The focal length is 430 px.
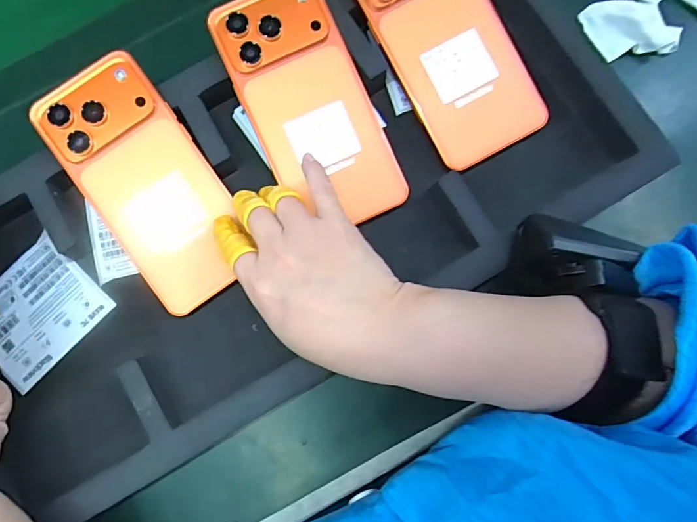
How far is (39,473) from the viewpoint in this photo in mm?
251

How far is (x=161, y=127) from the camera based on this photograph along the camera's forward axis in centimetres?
26.9

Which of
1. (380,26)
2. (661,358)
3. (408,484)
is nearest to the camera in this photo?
(661,358)

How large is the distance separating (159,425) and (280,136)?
0.638 ft

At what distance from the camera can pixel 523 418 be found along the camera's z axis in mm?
213

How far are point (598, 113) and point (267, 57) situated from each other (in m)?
0.214

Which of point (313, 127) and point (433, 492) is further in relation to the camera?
point (313, 127)

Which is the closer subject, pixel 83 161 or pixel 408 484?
pixel 408 484

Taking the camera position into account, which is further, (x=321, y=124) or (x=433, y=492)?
(x=321, y=124)

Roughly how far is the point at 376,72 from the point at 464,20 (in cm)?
6.6

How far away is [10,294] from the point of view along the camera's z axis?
26.8 centimetres

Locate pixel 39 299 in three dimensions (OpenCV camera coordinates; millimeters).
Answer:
(-208, 26, 269)

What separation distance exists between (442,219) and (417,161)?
0.044 metres

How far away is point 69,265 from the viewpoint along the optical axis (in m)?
0.274

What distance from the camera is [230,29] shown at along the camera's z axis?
0.898 ft

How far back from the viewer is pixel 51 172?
0.266 metres

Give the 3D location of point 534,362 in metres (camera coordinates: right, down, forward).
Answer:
(0.086, 0.048, 0.212)

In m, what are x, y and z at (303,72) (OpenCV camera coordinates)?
(-0.030, -0.122, 0.282)

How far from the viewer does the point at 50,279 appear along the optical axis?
10.67 inches

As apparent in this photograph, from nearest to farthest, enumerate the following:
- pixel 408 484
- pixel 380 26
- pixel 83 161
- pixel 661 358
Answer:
pixel 661 358 → pixel 408 484 → pixel 83 161 → pixel 380 26

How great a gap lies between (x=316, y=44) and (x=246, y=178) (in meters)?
0.097

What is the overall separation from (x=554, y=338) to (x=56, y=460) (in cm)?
29.9

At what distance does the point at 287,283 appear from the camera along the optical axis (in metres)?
0.215
